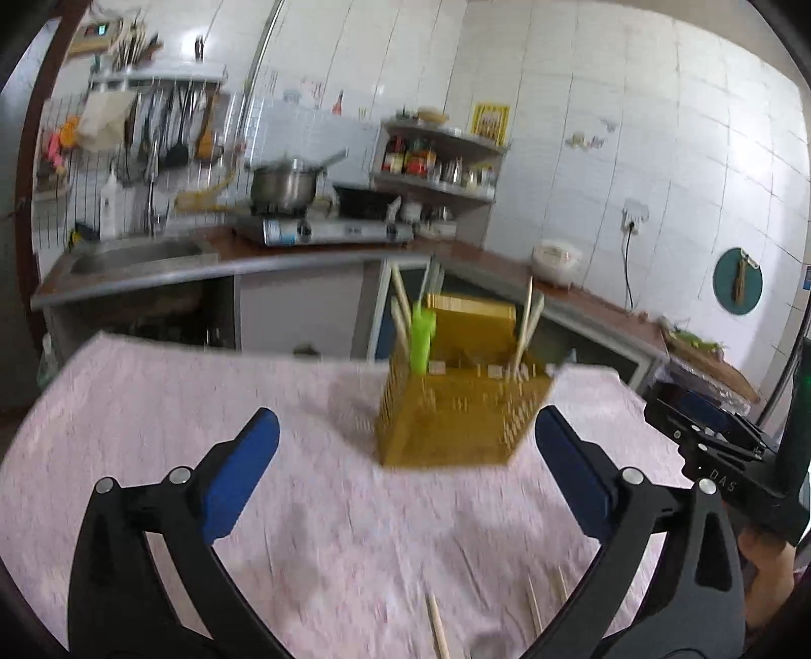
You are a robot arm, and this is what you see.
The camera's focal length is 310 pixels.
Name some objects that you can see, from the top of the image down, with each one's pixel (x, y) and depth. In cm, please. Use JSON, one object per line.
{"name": "yellow picture frame", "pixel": [490, 120], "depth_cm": 163.1}
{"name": "steel cooking pot", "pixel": [286, 184], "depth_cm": 94.1}
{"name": "gas stove", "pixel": [277, 230], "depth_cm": 87.5}
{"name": "white rice cooker", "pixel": [554, 262], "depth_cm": 126.0}
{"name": "yellow basket", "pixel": [468, 416], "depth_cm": 28.2}

